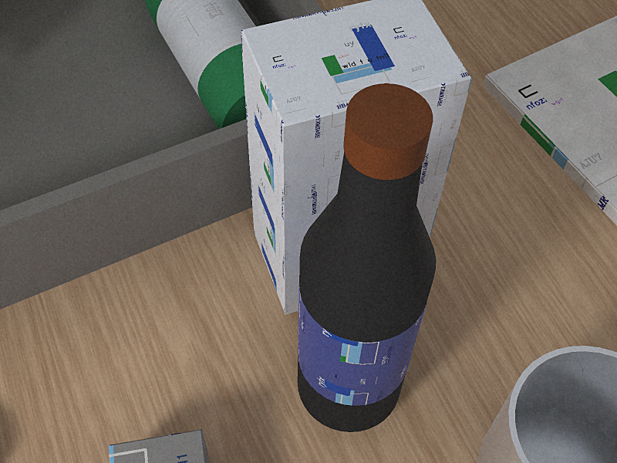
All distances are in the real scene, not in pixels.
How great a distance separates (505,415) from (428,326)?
0.365 ft

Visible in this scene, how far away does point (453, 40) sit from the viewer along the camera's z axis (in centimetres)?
63.0

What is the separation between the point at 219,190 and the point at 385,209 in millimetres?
224

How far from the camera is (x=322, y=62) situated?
14.60 inches

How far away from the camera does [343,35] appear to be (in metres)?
0.381

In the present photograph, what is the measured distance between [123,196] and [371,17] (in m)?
0.178

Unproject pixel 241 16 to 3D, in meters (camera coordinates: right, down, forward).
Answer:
(-0.046, -0.148, 0.557)

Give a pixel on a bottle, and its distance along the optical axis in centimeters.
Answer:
[366, 265], 32.4 centimeters

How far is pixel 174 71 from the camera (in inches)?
23.72

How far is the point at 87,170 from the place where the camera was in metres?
0.550

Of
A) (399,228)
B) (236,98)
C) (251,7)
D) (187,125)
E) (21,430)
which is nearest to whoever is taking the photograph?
(399,228)

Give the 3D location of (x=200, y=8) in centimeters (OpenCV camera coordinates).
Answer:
(-7.4, -15.2, 55.4)

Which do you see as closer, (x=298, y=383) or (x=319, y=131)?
(x=319, y=131)

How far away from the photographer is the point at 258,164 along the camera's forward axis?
0.437 meters

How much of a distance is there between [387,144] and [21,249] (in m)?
0.270

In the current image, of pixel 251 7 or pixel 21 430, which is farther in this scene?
pixel 251 7

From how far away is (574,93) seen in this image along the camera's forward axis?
58.7 cm

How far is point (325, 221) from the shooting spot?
0.332 m
